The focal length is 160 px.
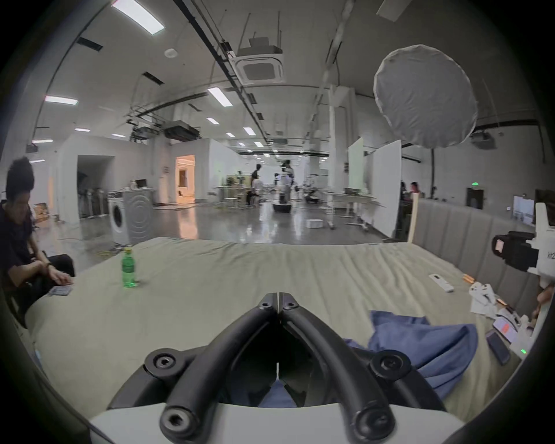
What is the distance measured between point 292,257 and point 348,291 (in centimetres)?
35.4

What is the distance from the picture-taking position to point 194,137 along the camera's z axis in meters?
6.116

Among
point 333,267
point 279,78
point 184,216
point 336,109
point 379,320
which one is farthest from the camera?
point 336,109

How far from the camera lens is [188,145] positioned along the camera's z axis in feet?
20.485

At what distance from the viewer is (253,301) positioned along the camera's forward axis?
481mm

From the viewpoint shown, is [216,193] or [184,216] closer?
[184,216]

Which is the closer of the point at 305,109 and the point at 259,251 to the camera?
the point at 259,251

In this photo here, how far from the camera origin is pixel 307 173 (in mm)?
7220

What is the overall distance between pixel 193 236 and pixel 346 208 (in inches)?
189.96

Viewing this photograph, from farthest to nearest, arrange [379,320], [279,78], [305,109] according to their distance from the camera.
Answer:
[305,109] → [279,78] → [379,320]

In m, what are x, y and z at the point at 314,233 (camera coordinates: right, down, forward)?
(0.700, 0.203, 3.045)

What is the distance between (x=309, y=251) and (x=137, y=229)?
248.6 centimetres

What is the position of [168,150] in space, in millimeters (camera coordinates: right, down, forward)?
(-5097, -3392, 6124)

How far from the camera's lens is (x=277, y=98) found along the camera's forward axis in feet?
18.534

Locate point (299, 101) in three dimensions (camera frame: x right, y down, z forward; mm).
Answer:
(913, -5137, 5710)

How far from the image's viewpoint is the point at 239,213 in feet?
15.971

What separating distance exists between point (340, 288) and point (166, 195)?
7.917 meters

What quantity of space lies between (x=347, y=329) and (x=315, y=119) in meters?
7.884

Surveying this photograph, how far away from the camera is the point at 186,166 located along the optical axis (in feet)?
21.397

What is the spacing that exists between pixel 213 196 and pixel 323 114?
592.7 centimetres

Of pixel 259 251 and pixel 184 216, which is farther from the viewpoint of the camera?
pixel 184 216

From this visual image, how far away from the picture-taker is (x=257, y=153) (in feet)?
23.960

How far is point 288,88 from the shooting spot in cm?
499.9
